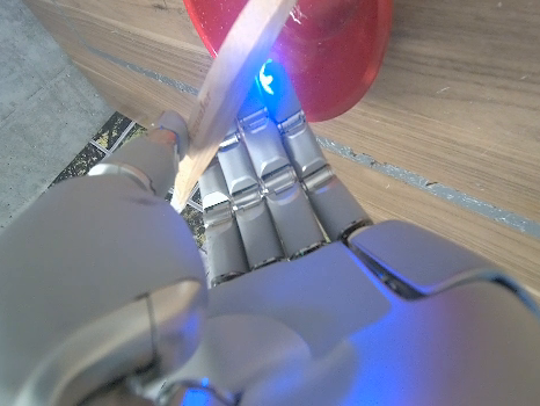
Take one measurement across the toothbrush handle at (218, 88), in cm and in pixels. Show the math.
True size ≈ 1.8 cm
Edges: (204, 81), (242, 101)
Apparent size = √((242 − 204)² + (101 − 81)²) = 43 px
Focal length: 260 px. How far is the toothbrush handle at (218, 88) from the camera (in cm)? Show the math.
Distance from the camera = focal length × true size ÷ apparent size = 260 × 1.8 ÷ 43 = 10.9 cm
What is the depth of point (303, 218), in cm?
10.5
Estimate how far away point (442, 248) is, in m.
0.070
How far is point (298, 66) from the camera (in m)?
0.222
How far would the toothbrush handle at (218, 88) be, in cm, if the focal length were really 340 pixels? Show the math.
Distance from the camera = focal length × true size ÷ apparent size = 340 × 1.8 ÷ 43 = 14.2 cm
